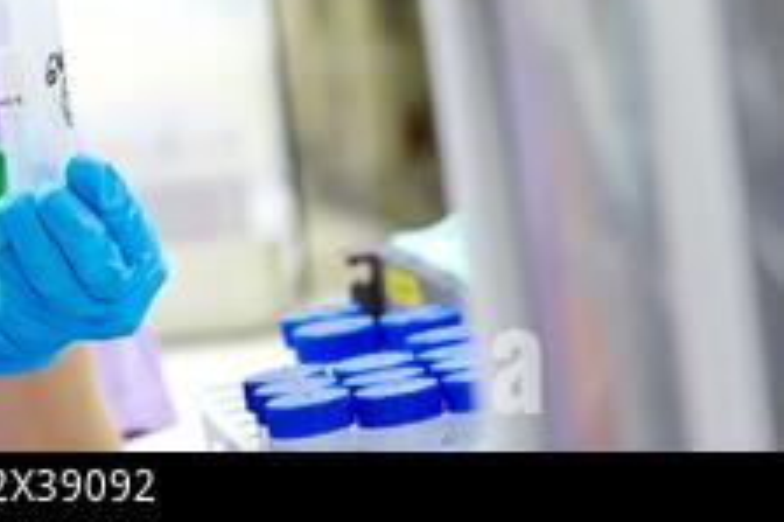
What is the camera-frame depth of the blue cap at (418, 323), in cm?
161.7
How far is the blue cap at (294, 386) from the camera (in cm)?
156.2
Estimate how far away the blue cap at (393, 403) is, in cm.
153.4
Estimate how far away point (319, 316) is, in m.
1.664
